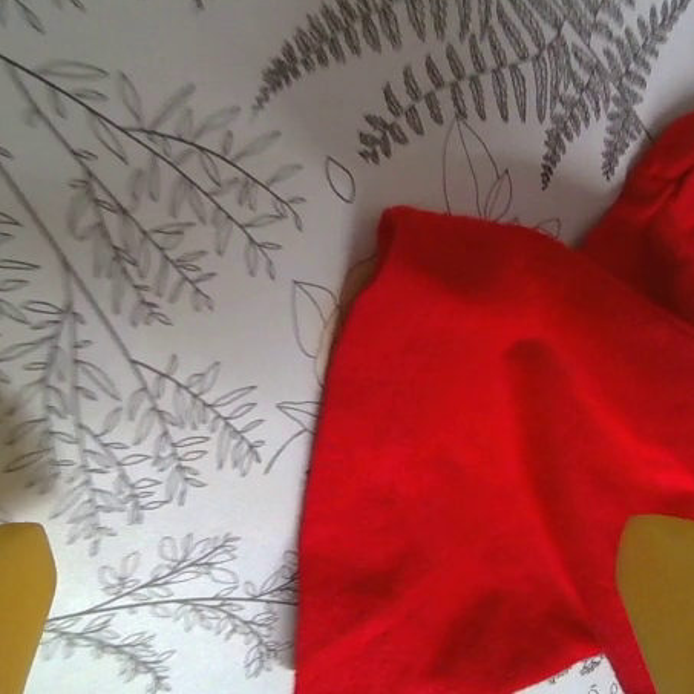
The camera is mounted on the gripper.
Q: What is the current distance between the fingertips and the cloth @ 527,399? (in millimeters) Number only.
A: 62
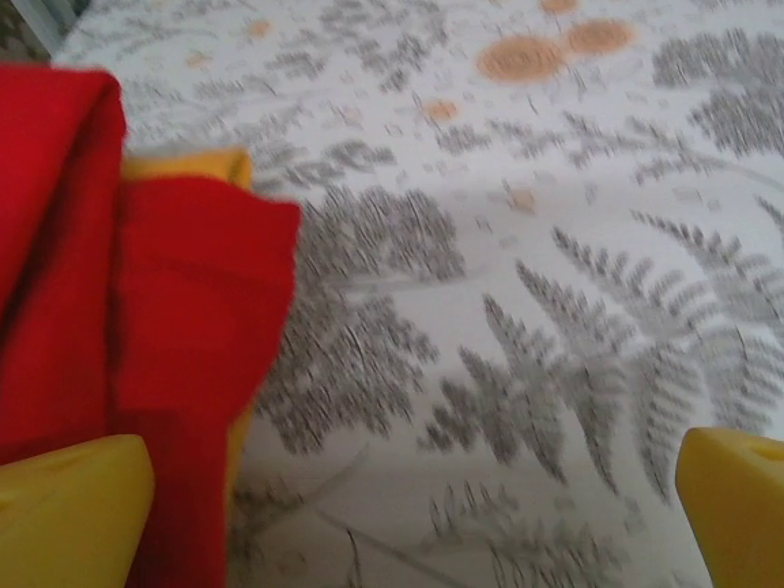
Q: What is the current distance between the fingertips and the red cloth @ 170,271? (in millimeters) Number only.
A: 72
